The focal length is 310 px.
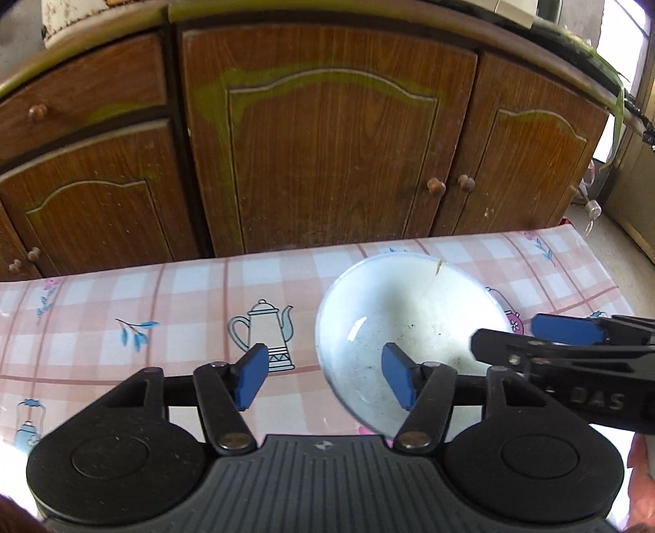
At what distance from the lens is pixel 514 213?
0.45 m

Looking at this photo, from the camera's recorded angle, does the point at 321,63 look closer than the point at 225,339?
No

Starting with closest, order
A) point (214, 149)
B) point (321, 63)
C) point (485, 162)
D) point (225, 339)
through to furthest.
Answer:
point (225, 339)
point (321, 63)
point (214, 149)
point (485, 162)

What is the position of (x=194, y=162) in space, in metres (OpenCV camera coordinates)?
(-0.153, -0.136, 0.315)

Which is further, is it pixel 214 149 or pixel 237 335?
pixel 214 149

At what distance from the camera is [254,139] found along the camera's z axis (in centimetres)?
30.0

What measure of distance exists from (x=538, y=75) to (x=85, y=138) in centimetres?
56.8

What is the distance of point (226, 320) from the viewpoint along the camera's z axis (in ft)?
0.68

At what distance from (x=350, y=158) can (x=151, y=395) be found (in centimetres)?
32.8

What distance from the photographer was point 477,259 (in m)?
0.26

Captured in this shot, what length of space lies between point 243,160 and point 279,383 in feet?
0.82

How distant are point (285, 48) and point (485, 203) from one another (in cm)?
36.0

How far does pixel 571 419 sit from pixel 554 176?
515 mm

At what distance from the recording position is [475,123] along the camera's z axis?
315 mm

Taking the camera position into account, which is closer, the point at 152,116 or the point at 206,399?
the point at 206,399

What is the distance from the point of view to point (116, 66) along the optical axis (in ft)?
0.65

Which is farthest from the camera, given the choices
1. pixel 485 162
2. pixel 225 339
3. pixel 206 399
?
pixel 485 162

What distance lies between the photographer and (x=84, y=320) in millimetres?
190

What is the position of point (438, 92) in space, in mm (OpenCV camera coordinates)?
(127, -211, 283)

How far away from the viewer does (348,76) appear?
0.859 ft

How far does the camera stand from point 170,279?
225 mm

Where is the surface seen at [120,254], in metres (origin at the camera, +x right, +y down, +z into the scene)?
(-0.306, -0.037, 0.380)

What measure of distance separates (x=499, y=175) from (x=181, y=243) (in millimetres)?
470
